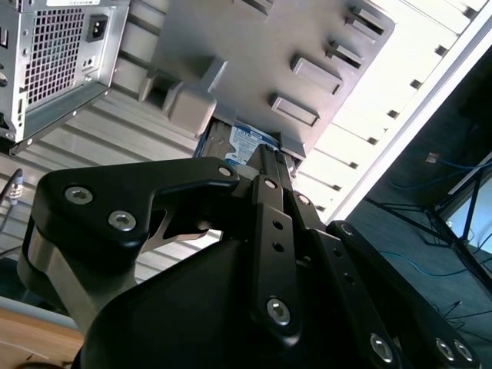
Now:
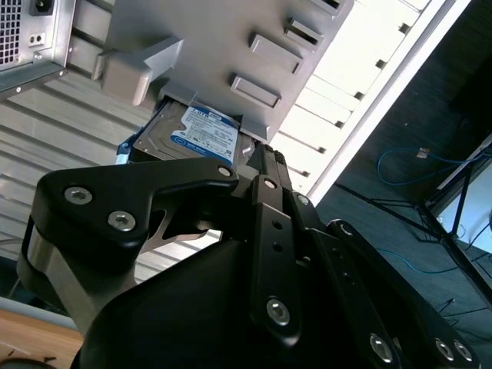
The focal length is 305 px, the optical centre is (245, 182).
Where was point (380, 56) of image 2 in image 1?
[414, 76]
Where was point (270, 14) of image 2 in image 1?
[314, 38]
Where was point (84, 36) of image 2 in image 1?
[128, 57]
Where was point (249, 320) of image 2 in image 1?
on the gripper
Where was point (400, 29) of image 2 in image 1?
[437, 51]
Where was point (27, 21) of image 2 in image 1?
[84, 47]
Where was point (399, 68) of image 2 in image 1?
[434, 89]
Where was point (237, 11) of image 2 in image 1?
[282, 35]
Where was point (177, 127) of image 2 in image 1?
[228, 150]
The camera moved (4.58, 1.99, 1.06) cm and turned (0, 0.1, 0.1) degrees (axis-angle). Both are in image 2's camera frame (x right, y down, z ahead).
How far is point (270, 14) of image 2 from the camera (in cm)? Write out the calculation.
Match in image 1: (314, 38)
Lens distortion: small
Corrected for the turn = (314, 38) rotated by (0, -0.1, -0.1) degrees = (313, 38)
Parallax in x = 313 - 270 = 43 px
Pixels from centre = 313 - 245 = 68 px
Depth = (focal length * move right - pixels from centre * move ahead) / parallax = (305 * 4.58 - 68 * 1.06) / 43 = (1396.9 - 72.08) / 43 = 1324.82 / 43 = 30.8 cm
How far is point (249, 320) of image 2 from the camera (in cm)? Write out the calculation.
Match in image 1: it moves with the camera, so can't triangulate
Depth: about 6.3 cm
